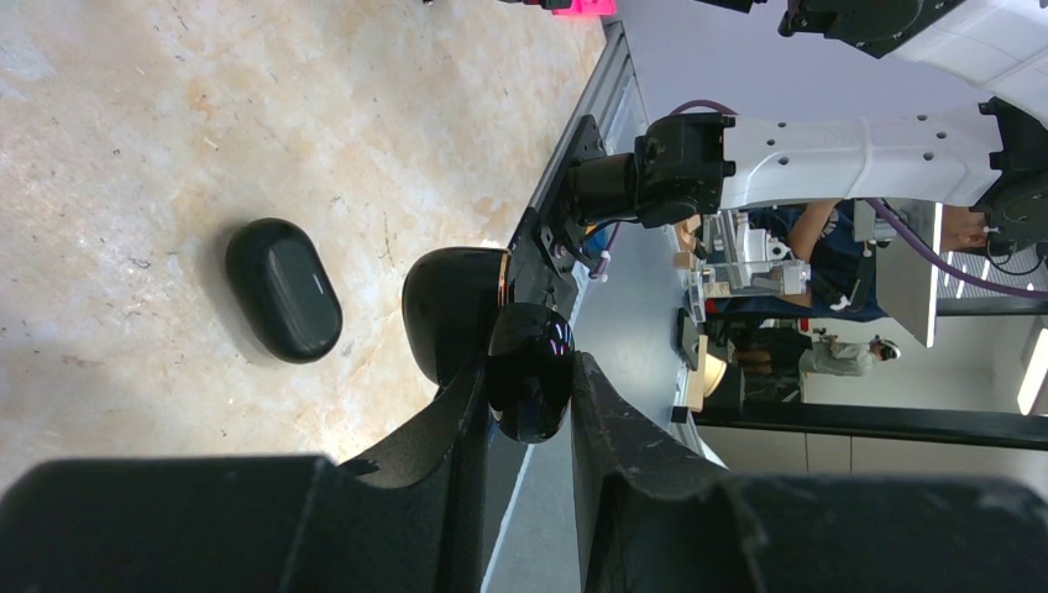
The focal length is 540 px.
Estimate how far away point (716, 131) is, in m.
0.44
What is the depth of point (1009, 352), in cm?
394.9
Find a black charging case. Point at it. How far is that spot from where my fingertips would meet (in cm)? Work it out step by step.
Where the fingertips would meet: pixel (532, 366), depth: about 14.9 cm
Black charging case: pixel (274, 268), depth: about 22.0 cm
Ahead = object depth - fingertip depth = 22.0 - 14.9 = 7.1 cm
Right of the fingertips: about -10.7 cm
Down from the fingertips: about -3.1 cm
Distance = sqrt(ahead^2 + right^2 + down^2) = sqrt(7.1^2 + (-10.7)^2 + (-3.1)^2) = 13.2 cm
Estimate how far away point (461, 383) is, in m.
0.12
